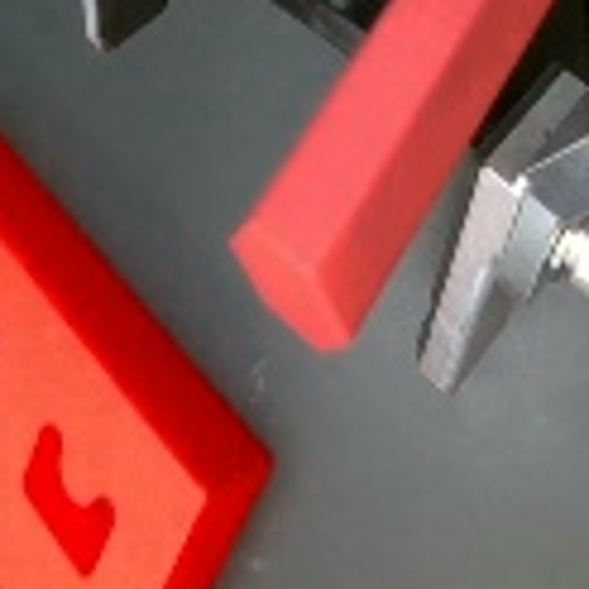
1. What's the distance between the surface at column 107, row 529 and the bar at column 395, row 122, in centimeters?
18.8
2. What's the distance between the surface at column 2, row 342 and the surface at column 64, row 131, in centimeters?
8.6
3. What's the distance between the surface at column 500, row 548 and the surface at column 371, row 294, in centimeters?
12.2
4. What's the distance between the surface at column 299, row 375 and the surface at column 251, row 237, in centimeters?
13.0
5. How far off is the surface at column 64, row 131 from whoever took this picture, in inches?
13.2
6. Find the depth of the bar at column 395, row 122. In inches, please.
6.5
